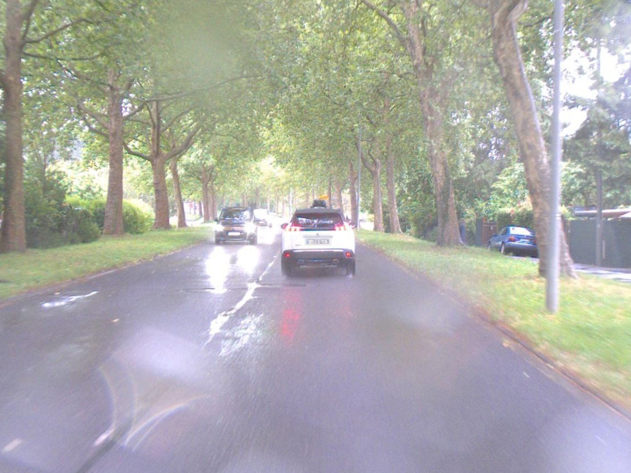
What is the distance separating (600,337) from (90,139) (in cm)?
5596

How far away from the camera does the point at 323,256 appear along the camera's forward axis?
20529mm

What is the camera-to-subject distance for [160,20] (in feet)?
88.4

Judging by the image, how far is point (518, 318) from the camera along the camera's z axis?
1185 cm

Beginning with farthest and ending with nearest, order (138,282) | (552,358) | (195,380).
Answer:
(138,282) > (552,358) > (195,380)

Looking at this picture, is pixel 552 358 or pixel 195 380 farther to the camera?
pixel 552 358

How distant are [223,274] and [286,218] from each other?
2.30 meters

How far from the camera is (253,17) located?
120 feet

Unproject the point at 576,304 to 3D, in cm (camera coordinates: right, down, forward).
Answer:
(394, 97, 1347)

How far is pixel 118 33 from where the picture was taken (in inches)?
1130

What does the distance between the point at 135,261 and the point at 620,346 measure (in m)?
18.9

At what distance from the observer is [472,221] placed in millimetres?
60479

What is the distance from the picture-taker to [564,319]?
37.7 feet

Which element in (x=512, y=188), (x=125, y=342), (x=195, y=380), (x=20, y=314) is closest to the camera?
(x=195, y=380)

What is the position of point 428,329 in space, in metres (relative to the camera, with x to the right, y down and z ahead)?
(1.46, 1.15, 11.61)

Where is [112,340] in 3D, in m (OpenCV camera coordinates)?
(-2.41, 1.17, 10.92)

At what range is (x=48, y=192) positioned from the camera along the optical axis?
49.0 m

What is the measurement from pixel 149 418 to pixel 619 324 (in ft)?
20.6

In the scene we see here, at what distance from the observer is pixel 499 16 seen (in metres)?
18.5

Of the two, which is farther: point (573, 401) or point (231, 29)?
point (231, 29)

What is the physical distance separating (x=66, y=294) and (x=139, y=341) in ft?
23.1

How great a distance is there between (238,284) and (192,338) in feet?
26.5

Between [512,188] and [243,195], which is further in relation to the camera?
[512,188]
